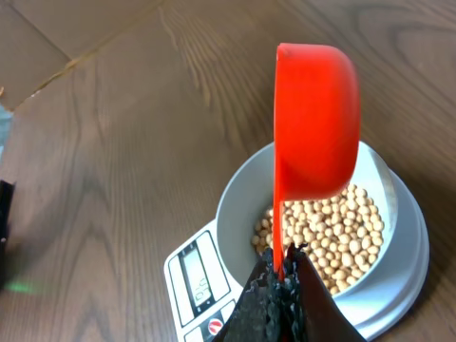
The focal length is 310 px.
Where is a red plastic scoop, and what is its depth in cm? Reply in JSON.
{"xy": [316, 110], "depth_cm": 9.7}
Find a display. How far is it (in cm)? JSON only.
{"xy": [198, 281], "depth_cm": 27.5}
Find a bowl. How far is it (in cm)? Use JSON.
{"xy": [246, 199], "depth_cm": 23.7}
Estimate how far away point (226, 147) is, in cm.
38.6
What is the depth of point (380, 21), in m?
0.405
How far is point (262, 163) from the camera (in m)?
0.239
